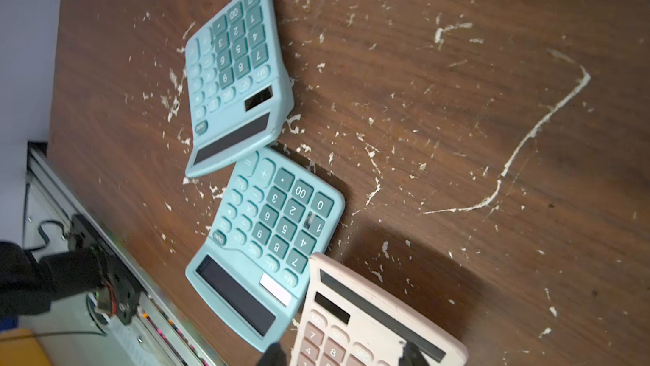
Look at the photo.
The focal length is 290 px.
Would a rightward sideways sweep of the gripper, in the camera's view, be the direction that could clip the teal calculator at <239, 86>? no
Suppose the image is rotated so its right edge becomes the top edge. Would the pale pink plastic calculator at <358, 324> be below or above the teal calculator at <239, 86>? above
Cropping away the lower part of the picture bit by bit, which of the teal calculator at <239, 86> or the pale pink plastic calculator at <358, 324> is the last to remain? the teal calculator
